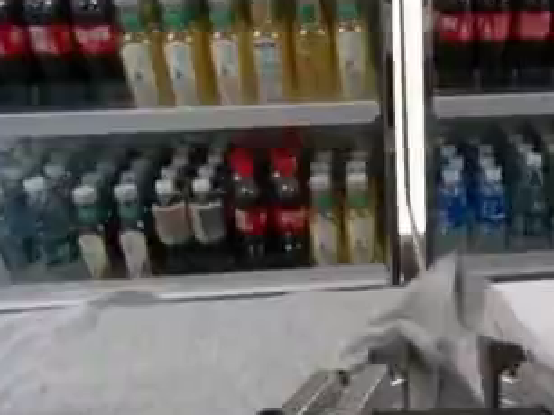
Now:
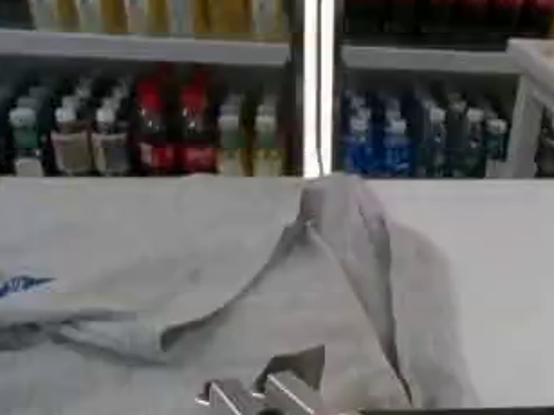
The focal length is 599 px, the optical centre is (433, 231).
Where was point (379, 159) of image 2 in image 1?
[474, 210]
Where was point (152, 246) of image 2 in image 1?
[264, 402]
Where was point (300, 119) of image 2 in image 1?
[391, 174]
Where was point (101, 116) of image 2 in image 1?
[198, 185]
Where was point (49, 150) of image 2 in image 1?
[151, 221]
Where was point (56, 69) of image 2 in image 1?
[156, 141]
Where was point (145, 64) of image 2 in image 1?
[237, 131]
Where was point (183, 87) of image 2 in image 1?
[273, 151]
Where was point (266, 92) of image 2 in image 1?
[355, 149]
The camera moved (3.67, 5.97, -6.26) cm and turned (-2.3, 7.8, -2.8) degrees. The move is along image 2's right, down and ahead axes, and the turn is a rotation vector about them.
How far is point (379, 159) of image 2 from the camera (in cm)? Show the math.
In image 1: (474, 210)
Lens distortion: small
With the camera's turn undone = (474, 210) rotated by (2.3, -7.8, 2.8) degrees = (394, 186)
Disparity in y = 186 - 159 = 27 px
Pixels from centre = 186 - 231 = -45 px
Depth = (focal length · move down - pixels from centre · move ahead) / disparity = (599 · 5.97 - (-45) · (-6.26)) / 27 = (3576.03 - 281.7) / 27 = 3294.33 / 27 = 122.0 cm
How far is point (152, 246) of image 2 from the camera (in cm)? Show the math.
In image 1: (264, 402)
Lens distortion: small
With the camera's turn undone = (264, 402) rotated by (2.3, -7.8, 2.8) degrees = (166, 373)
Disparity in y = 373 - 246 = 127 px
Pixels from centre = 373 - 231 = 142 px
Depth = (focal length · move down - pixels from centre · move ahead) / disparity = (599 · 5.97 - 142 · (-6.26)) / 127 = (3576.03 - (-888.92)) / 127 = 4464.95 / 127 = 35.2 cm
